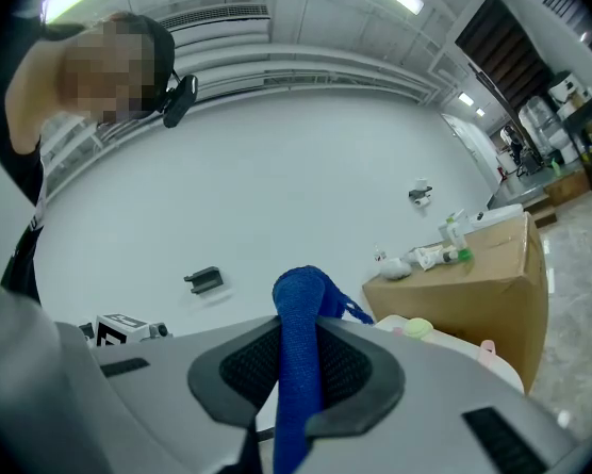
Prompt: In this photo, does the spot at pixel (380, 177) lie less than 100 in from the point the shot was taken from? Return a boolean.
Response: true

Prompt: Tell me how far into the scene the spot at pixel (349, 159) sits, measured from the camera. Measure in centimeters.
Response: ~124.1 cm

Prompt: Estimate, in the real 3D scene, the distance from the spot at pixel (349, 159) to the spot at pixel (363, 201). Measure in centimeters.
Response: ~41.3 cm

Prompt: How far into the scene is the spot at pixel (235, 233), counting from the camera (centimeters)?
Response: ~93.7 cm

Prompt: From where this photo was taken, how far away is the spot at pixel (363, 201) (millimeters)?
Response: ~1132 mm

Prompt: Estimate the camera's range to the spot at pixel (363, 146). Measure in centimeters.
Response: ~132.5 cm

